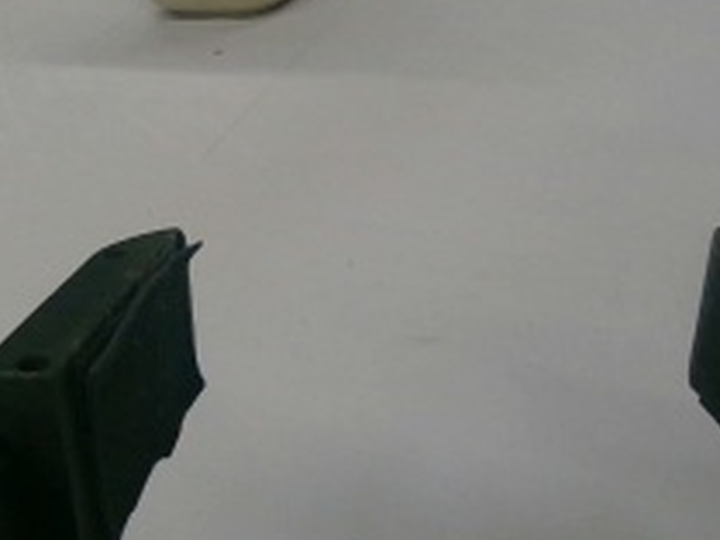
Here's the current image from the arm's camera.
Relative to the camera, the spot at pixel [473, 63] sits at a depth of 27.8 cm.
A straight line from the spot at pixel [521, 421] to the spot at pixel [663, 12] would be 19.5 cm long.
Comparing the spot at pixel [521, 421] with the spot at pixel [108, 366], the nearer to the camera is the spot at pixel [108, 366].
The depth of the spot at pixel [146, 115] is 29.7 cm.
The depth of the spot at pixel [656, 36] is 26.6 cm.
